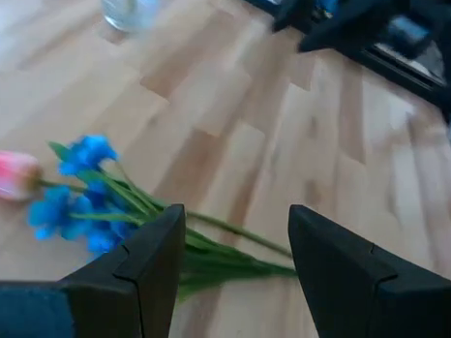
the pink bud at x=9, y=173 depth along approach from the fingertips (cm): 10.7
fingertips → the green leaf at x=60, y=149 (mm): 177
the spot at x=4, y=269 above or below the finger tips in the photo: below
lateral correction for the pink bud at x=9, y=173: left
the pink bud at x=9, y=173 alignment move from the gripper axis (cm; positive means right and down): -15.3, 2.4
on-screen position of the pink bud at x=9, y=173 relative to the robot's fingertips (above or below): above
